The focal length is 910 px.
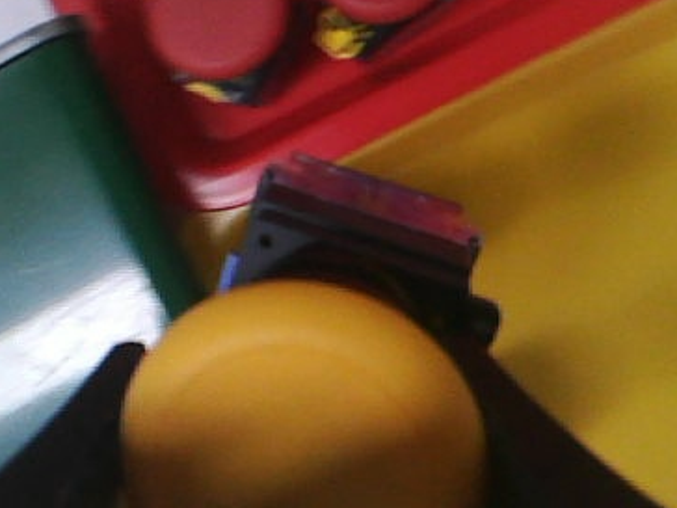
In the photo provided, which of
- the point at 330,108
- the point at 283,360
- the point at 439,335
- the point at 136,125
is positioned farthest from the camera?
the point at 330,108

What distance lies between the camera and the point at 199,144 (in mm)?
310

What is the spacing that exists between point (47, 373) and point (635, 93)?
0.210 meters

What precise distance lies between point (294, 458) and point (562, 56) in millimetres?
251

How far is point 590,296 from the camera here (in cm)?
32.0

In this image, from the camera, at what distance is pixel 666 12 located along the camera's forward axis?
307 millimetres

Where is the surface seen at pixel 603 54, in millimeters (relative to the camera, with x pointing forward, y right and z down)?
(311, 89, -67)

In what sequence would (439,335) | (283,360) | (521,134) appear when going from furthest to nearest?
1. (521,134)
2. (439,335)
3. (283,360)

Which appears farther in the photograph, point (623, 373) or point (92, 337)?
point (623, 373)

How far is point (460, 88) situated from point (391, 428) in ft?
0.699

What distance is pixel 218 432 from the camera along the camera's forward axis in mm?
88

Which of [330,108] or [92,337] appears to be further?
[330,108]

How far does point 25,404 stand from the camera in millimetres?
256

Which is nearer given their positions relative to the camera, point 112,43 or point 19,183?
point 19,183

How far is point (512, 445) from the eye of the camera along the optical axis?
0.088 meters

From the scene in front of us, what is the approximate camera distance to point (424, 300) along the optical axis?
0.127 m

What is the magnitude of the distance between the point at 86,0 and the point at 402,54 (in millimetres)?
107

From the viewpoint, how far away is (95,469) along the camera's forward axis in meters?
0.085

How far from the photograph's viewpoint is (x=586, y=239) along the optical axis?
0.319 metres

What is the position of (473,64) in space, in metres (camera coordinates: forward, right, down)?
(0.286, 0.042, -0.059)

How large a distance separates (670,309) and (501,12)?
0.115 meters

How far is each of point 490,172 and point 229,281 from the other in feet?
0.657

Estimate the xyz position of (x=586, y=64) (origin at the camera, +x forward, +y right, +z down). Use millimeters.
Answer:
(312, 84, -64)
